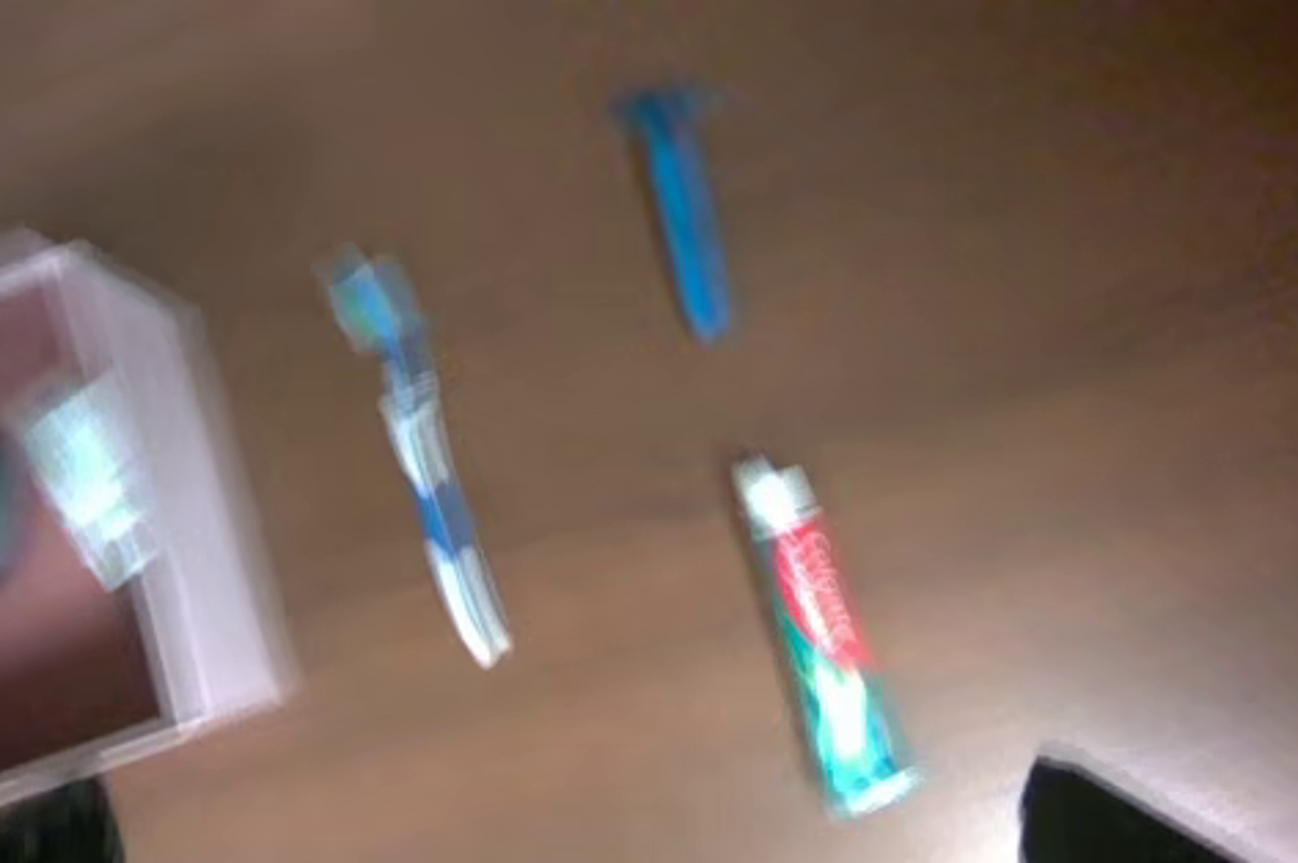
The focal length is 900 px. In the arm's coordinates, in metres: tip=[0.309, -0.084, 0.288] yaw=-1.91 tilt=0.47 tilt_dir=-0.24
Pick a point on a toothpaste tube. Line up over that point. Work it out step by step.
Toothpaste tube: at (867, 770)
Spot straight below the gripper: (580, 597)
Error right in the picture ~ 0.123 m
Error up in the picture ~ -0.072 m
Picture right, in the arm's axes = (cos(yaw), sin(yaw)) = (cos(-1.91), sin(-1.91)) = (-0.333, -0.943)
Picture up, in the arm's axes = (-sin(yaw), cos(yaw)) = (0.943, -0.333)
Move = error right * picture right + error up * picture up = 0.123 * (-0.333, -0.943) + (-0.072) * (0.943, -0.333) = (-0.109, -0.092) m
Goal = tip + move = (0.309, -0.084) + (-0.109, -0.092) = (0.200, -0.176) m
Length of the move = sqrt((-0.109)**2 + (-0.092)**2) = 0.143 m
Lined up to begin with (within 0.02 m)? 0.143 >= 0.02, so no
